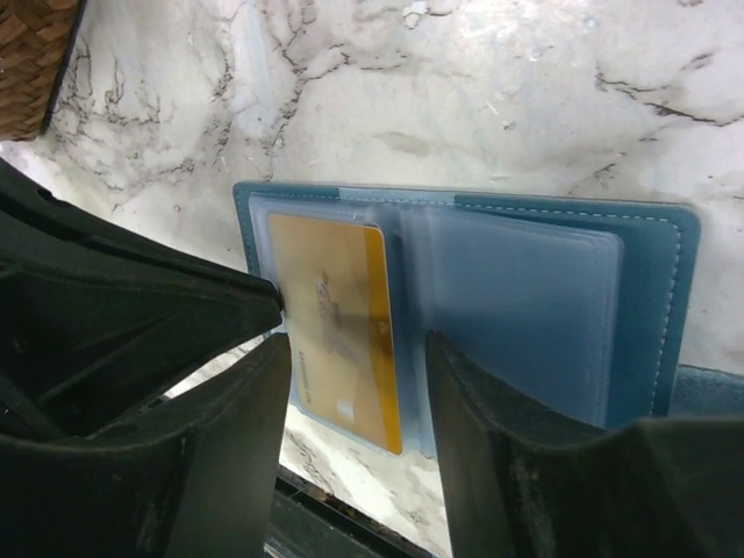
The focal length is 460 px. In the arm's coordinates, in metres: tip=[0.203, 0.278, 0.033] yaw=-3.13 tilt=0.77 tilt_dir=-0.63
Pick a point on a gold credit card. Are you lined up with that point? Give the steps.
Gold credit card: at (331, 272)
Where the gripper would land, going straight down: (373, 330)
Offset right in the image ≈ -0.019 m
Offset up in the image ≈ 0.016 m
Image right, in the arm's axes = (cos(yaw), sin(yaw)) = (cos(-3.13), sin(-3.13)) = (-1.000, -0.012)
Image up, in the arm's axes = (-sin(yaw), cos(yaw)) = (0.012, -1.000)
Move = offset right × image right + offset up × image up = -0.019 × (-1.000, -0.012) + 0.016 × (0.012, -1.000) = (0.019, -0.016) m
Goal = tip + move = (0.203, 0.278) + (0.019, -0.016) = (0.222, 0.262) m
Distance to move = √(0.019² + (-0.016)²) = 0.025 m
Lined up (within 0.02 m)? 0.025 ≥ 0.02, so no
